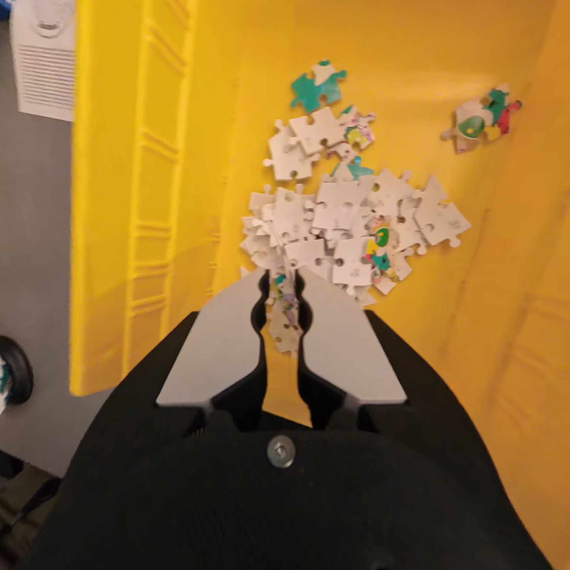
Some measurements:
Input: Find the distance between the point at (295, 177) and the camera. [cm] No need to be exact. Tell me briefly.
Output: Along the camera's viewing axis, the point at (295, 177) is 18 cm out.
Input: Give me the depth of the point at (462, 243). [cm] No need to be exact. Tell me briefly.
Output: The camera sees the point at (462, 243) at a depth of 16 cm.
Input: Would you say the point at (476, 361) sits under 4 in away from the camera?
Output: no
